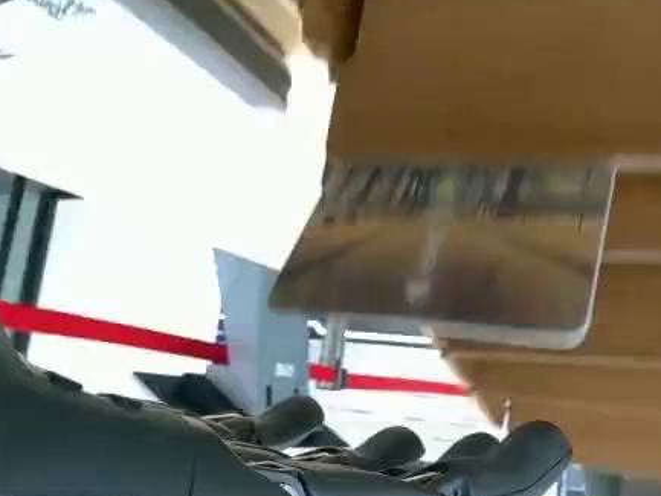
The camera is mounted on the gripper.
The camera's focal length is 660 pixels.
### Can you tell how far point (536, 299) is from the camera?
9.2cm

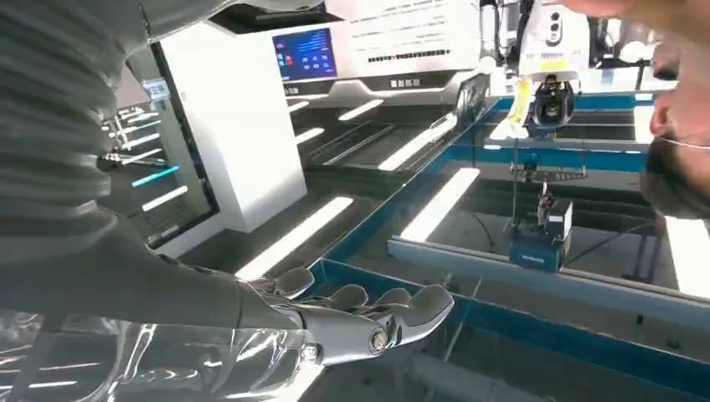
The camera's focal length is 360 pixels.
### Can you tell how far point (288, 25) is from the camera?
117.0cm

